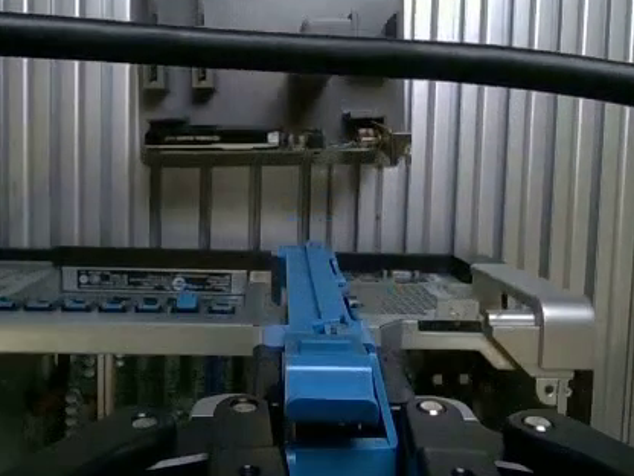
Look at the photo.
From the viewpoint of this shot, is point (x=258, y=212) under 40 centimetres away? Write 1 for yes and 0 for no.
0
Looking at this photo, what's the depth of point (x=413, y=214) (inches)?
19.4 inches.
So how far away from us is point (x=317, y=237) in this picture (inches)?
19.1 inches.
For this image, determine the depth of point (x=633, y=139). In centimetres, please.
50.3 centimetres.
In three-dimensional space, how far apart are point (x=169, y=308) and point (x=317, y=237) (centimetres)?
17.0 centimetres.
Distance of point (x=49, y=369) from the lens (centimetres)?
44.1 centimetres.
